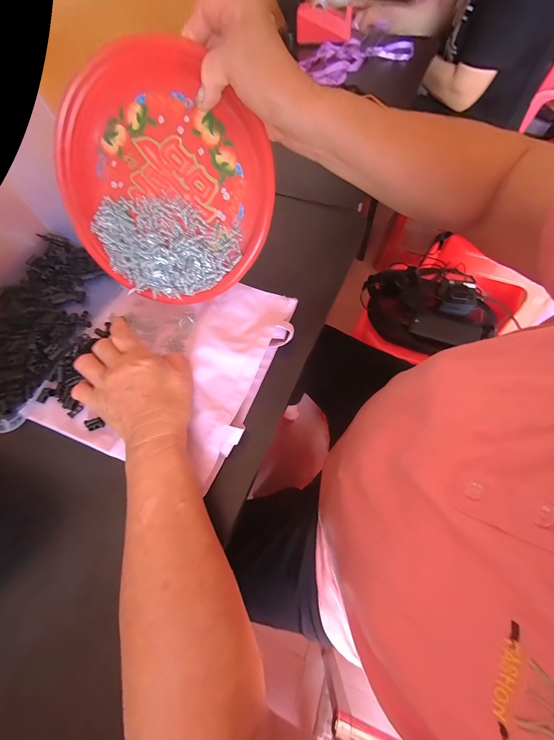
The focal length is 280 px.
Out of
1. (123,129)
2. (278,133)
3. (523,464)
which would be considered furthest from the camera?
(123,129)

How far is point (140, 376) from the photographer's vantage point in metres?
0.275

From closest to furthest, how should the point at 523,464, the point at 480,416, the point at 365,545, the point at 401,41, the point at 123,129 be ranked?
the point at 523,464, the point at 480,416, the point at 365,545, the point at 123,129, the point at 401,41

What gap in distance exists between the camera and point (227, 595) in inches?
8.41

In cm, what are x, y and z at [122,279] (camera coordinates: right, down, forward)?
(-19.3, -11.3, 35.4)

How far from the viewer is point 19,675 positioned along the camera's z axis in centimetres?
21.7

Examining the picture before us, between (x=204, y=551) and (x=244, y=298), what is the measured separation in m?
0.287

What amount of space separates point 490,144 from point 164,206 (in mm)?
338

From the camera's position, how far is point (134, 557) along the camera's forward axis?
20.8 centimetres

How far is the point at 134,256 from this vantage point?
0.346 meters

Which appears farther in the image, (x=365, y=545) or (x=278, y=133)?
(x=278, y=133)

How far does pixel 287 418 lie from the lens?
1028 mm

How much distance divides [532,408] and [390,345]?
1.640ft

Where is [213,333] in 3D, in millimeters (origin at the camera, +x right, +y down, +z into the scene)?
(-78, -44, 344)

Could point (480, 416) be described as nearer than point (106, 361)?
Yes

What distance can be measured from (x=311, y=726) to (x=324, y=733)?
4.7 centimetres

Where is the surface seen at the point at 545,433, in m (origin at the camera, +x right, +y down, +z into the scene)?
(0.166, 0.039, 0.176)

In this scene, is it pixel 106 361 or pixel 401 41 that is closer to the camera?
pixel 106 361

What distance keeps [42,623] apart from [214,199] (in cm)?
44.4

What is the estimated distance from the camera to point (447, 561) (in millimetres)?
178

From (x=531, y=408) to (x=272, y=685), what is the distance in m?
0.954

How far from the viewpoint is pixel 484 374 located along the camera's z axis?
0.223 meters

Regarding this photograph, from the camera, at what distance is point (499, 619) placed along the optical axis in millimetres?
147
